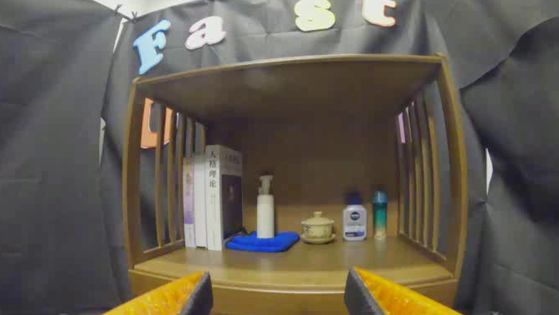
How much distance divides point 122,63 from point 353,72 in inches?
57.96

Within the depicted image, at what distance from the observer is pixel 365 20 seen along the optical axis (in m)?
1.110

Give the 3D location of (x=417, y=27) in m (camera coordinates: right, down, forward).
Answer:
(0.664, -0.736, 1.025)

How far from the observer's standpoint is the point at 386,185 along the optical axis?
79.4cm

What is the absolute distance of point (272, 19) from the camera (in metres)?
1.224

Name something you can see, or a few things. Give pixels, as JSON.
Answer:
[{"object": "cabinet", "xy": [291, 239]}]

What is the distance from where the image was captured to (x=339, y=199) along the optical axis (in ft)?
2.690

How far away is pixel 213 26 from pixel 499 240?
1.758 m

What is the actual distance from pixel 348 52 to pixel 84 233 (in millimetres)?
1611

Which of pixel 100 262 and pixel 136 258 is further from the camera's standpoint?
pixel 100 262

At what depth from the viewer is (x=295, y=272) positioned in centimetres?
43.1

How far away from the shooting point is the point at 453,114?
348 mm

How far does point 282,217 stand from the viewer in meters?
0.848

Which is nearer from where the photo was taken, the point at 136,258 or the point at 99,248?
the point at 136,258

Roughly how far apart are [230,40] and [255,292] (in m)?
1.315

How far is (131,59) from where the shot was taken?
136.0cm

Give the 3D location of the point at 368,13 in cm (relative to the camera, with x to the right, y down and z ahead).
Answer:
(44.1, -83.7, 111.1)

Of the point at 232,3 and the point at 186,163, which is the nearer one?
the point at 186,163
